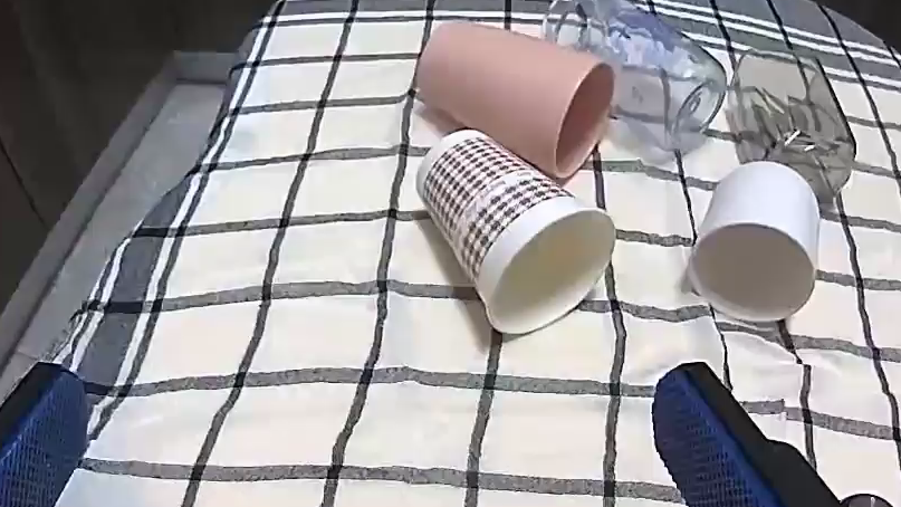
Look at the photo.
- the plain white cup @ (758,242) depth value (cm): 29
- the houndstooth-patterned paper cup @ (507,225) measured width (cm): 6
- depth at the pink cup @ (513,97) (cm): 37
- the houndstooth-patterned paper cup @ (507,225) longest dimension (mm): 103
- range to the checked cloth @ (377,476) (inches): 11
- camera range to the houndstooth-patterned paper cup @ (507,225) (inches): 12
